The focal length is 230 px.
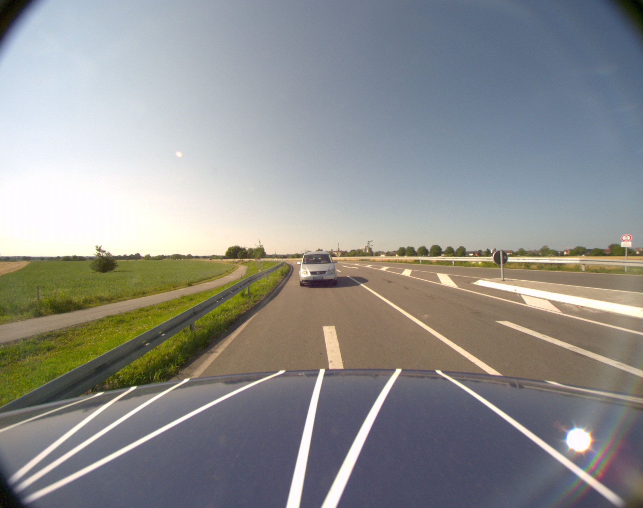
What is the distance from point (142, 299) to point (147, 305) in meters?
3.72

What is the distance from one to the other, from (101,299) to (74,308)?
258cm

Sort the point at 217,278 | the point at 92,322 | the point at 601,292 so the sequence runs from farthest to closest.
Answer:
the point at 217,278, the point at 92,322, the point at 601,292

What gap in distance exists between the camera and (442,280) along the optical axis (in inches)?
464

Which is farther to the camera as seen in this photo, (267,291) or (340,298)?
(267,291)

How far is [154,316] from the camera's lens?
9.83 metres

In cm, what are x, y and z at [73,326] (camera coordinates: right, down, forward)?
(-883, 248, 799)

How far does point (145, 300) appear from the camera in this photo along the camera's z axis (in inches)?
566

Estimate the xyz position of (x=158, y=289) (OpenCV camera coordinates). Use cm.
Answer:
(-1379, 278, 1894)

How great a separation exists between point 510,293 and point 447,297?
224 cm

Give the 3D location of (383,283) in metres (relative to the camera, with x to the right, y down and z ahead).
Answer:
(3.09, 1.37, 11.48)

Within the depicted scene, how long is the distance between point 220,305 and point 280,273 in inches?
395

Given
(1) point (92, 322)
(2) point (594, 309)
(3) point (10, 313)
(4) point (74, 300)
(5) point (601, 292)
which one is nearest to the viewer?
(2) point (594, 309)

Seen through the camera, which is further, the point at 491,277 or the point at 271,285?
the point at 491,277

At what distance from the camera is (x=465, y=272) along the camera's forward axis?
15051mm

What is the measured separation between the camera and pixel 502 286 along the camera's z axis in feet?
28.5

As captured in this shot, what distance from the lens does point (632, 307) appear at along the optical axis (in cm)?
525

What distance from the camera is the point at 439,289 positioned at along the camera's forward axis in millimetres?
9323

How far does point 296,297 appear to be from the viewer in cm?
877

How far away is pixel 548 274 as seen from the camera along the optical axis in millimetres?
12544

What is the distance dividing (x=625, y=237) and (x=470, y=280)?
2009cm

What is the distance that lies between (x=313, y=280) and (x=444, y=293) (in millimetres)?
5229

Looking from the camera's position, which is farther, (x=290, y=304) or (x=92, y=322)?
(x=92, y=322)
